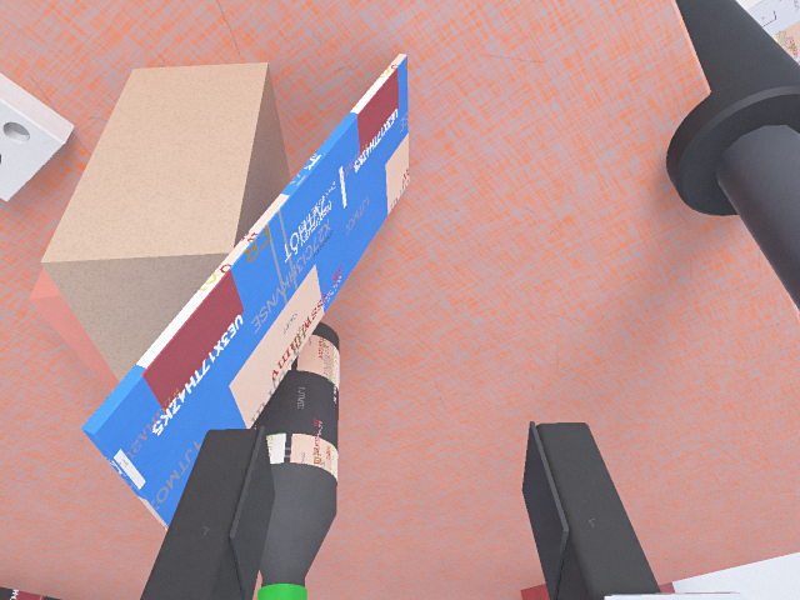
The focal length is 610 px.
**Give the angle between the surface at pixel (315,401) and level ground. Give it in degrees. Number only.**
90

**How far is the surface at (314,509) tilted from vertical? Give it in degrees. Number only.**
25

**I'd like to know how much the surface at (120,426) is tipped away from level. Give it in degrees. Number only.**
64

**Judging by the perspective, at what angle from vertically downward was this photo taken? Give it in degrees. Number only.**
49

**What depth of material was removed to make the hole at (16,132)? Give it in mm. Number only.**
7

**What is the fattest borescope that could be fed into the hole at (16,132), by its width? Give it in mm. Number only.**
13

